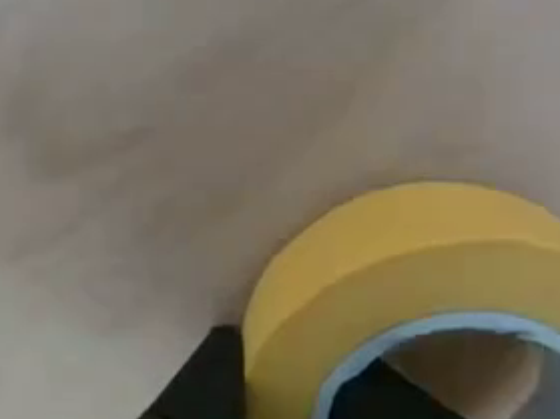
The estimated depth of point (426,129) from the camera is 10.7 centimetres.
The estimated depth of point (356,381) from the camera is 8.5 centimetres.
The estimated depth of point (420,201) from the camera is 9.8 centimetres.
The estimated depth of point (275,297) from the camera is 9.2 centimetres.
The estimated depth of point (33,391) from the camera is 11.8 centimetres.
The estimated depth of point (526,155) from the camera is 11.0 centimetres.
